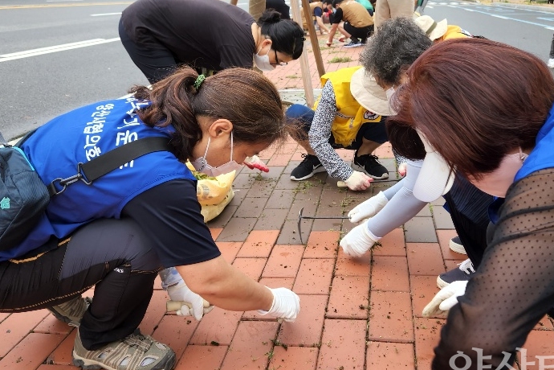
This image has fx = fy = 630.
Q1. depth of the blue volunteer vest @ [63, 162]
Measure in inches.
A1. about 54.7 inches

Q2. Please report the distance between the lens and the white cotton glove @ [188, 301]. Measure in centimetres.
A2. about 168.8 centimetres

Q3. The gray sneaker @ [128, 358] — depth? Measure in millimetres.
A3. about 1535 millimetres

